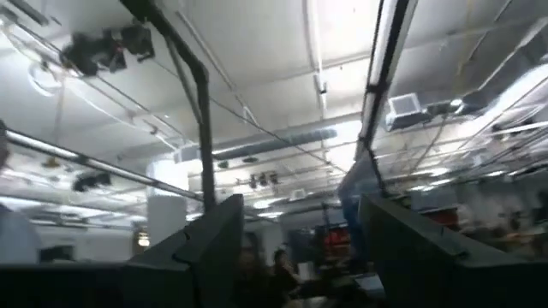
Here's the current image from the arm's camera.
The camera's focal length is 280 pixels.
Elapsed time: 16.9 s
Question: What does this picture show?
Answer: It shows a blurry, upward-tilted view of a large indoor space with a pale ceiling, pipes and lights, with dark gripper parts at the bottom edge.

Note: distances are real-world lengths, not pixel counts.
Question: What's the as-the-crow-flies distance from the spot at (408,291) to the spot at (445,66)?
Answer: 2.76 m.

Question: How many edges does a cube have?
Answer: A cube has twelve edges.

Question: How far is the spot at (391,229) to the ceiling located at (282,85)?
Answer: 2.37 m.

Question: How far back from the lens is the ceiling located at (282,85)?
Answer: 2.37 m.

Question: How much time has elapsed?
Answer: 16.9 seconds

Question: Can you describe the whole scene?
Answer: The camera looks up at a pale ceiling crossed by pipes, bars and bright strip lights, with dark equipment mounted overhead. Dark gripper parts fill the bottom of the frame. Beyond them is a dim, cluttered room that is too blurry to make out clearly.

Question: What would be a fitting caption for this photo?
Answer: A gripper's view up toward the ceiling of a busy indoor workspace.

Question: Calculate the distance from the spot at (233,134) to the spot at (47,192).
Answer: 2.29 m.

